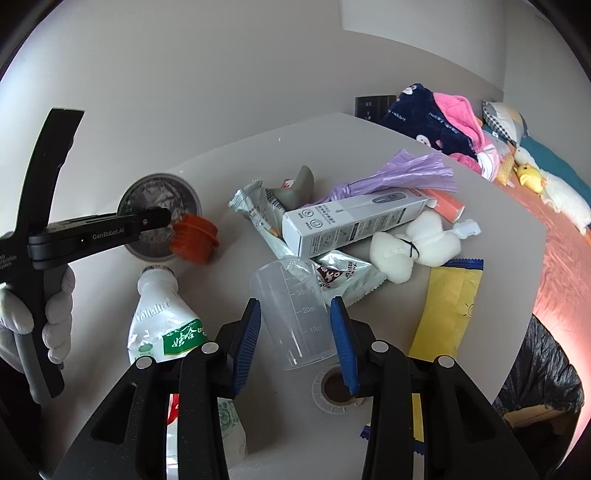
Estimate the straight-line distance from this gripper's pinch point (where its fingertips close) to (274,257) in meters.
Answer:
0.07

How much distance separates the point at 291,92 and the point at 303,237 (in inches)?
14.64

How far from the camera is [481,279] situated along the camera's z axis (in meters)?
0.15

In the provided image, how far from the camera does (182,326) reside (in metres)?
0.12

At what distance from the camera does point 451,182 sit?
5.16 inches

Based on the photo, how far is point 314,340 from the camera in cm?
12.0

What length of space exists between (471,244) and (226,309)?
9.20 inches

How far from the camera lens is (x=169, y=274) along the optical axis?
5.53 inches

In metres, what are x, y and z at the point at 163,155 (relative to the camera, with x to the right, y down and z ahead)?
(-0.223, -0.156, 0.310)

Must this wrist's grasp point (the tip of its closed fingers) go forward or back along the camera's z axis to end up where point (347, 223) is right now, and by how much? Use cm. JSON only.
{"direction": "forward", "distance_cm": 2.4}

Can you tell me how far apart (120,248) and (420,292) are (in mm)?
313

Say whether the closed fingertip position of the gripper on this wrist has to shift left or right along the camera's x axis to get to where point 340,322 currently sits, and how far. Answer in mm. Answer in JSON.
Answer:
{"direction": "right", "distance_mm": 19}

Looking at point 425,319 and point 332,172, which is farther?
point 332,172

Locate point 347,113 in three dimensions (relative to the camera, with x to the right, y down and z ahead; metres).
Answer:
(0.125, -0.328, 0.472)

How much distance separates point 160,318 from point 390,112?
624 mm

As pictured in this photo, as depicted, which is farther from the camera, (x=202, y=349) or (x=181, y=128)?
(x=181, y=128)

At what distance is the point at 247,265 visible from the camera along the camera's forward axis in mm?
184

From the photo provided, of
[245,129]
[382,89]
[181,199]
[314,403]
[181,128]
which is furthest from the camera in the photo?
[382,89]

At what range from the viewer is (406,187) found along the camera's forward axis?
162 mm

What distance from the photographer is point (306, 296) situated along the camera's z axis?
122 mm

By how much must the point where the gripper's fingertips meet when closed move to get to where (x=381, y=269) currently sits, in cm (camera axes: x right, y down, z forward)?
(6.0, -2.2, 2.5)

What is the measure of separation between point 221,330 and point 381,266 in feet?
0.38

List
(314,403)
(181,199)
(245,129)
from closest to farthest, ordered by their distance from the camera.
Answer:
(314,403)
(181,199)
(245,129)

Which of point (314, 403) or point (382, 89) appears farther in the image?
point (382, 89)

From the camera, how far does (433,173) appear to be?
13.4cm

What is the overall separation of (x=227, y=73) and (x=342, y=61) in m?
0.26

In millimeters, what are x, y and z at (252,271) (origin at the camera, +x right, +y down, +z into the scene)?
(-35, 18, 181)
